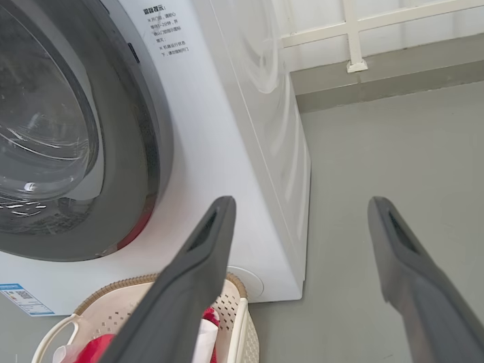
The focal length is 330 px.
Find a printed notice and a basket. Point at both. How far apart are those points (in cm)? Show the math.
Printed notice: at (165, 28), depth ≈ 34.4 cm
Basket: at (102, 313), depth ≈ 56.0 cm
Difference across the image ≈ 44.6 cm
Depth difference = 56.0 − 34.4 = 21.6 cm
Total distance = √(difference across the image² + depth difference²) = √(44.6² + 21.6²) = 49.6 cm
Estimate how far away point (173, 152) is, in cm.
42.2
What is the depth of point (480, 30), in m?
1.255
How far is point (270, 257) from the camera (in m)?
0.533
